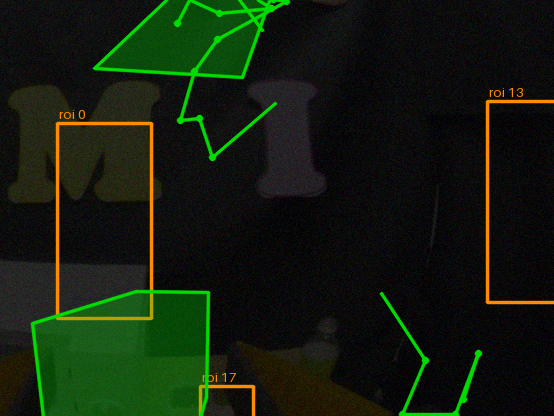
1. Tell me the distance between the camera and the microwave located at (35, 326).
I'd say 35.8 cm.
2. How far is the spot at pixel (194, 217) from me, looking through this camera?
About 78.9 cm from the camera.
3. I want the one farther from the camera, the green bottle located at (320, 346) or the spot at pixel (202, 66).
It's the spot at pixel (202, 66).
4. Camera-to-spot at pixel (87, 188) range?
Its depth is about 72.1 cm.
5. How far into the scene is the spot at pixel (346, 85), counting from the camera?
I'd say 83.3 cm.
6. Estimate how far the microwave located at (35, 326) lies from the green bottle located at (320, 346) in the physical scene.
Looks like 42.5 cm.
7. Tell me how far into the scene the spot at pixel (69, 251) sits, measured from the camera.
Maybe 71.4 cm.
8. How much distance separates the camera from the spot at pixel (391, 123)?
Roughly 88.3 cm.
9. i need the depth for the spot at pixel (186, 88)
76.4 cm from the camera.
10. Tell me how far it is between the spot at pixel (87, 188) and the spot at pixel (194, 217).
Estimated: 25.5 cm.
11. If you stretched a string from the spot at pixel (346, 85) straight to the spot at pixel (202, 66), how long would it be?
34.5 cm or so.
